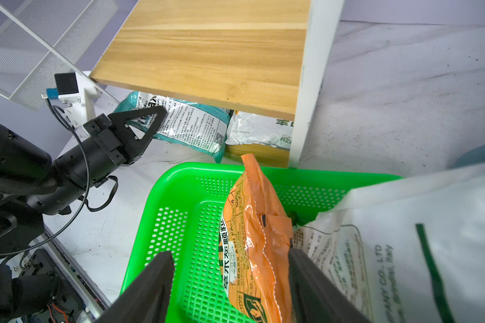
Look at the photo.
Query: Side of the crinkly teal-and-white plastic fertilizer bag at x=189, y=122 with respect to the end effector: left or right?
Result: I'd say left.
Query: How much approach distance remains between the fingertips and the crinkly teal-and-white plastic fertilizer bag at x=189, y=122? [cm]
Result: Roughly 24.0 cm ahead of the tips.
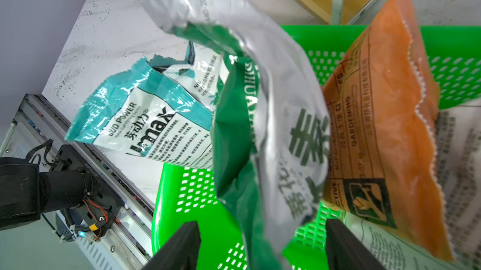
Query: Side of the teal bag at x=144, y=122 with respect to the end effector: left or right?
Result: I'd say left.
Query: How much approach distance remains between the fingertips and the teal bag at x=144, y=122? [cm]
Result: Roughly 7.3 cm ahead of the tips.
